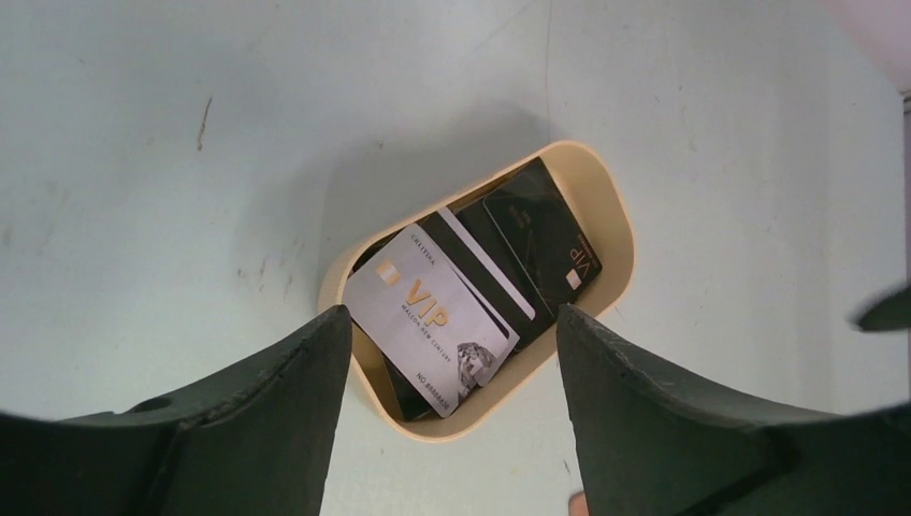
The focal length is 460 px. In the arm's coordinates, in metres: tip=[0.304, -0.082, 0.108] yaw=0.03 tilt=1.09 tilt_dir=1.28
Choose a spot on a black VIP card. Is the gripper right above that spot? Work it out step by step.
Black VIP card: at (526, 206)
Where the gripper would land: (370, 315)
Error right in the picture ≈ 0.096 m
Error up in the picture ≈ 0.063 m
Picture right, in the arm's axes = (cos(yaw), sin(yaw)) = (cos(0.03), sin(0.03)) = (1.000, 0.030)
Picture up, in the arm's axes = (-sin(yaw), cos(yaw)) = (-0.030, 1.000)
Move = error right * picture right + error up * picture up = 0.096 * (1.000, 0.030) + 0.063 * (-0.030, 1.000) = (0.094, 0.066) m
Target = tip + move = (0.304, -0.082) + (0.094, 0.066) = (0.398, -0.016) m
Distance to move = sqrt(0.094^2 + 0.066^2) = 0.115 m
Lined up (within 0.02 m)? 0.115 >= 0.02, so no
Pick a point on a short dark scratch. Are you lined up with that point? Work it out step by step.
Short dark scratch: at (210, 96)
Where the gripper would land: (370, 315)
Error right in the picture ≈ -0.070 m
Error up in the picture ≈ 0.100 m
Picture right, in the arm's axes = (cos(yaw), sin(yaw)) = (cos(0.03), sin(0.03)) = (1.000, 0.030)
Picture up, in the arm's axes = (-sin(yaw), cos(yaw)) = (-0.030, 1.000)
Move = error right * picture right + error up * picture up = -0.070 * (1.000, 0.030) + 0.100 * (-0.030, 1.000) = (-0.073, 0.098) m
Target = tip + move = (0.304, -0.082) + (-0.073, 0.098) = (0.231, 0.016) m
Distance to move = sqrt((-0.073)^2 + 0.098^2) = 0.122 m
Lined up (within 0.02 m)? 0.122 >= 0.02, so no
